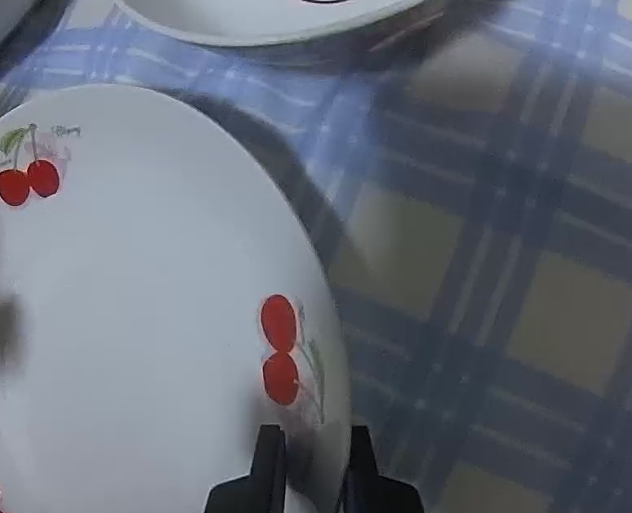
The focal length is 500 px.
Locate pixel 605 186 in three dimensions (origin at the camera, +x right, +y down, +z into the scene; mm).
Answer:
(72, -19, 111)

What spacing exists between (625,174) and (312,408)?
98 mm

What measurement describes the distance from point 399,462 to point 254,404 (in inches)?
1.65

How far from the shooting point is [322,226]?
13.3 cm

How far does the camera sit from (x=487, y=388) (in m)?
0.116

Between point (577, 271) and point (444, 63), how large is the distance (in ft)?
0.219

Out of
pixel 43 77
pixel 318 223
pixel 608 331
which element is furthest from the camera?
pixel 43 77

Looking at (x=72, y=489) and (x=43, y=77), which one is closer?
(x=72, y=489)

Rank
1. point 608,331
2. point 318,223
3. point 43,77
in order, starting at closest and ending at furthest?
point 608,331 < point 318,223 < point 43,77

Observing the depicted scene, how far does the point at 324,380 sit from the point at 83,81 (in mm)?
139

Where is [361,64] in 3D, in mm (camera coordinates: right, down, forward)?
(13, -56, 138)

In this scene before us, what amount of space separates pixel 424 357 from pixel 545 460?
4.1cm

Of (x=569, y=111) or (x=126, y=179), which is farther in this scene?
(x=126, y=179)

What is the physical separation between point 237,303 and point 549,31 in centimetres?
12.0

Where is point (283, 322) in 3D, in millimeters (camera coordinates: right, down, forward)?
(-8, 16, 125)

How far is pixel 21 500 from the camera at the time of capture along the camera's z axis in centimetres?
15.0

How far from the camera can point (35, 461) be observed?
0.503 feet

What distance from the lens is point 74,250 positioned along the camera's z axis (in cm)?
15.6

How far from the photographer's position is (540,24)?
0.126 metres

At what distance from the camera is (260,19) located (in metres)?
0.149

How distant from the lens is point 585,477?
4.09 inches

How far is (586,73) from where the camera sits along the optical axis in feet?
0.388

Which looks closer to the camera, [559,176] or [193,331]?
[559,176]
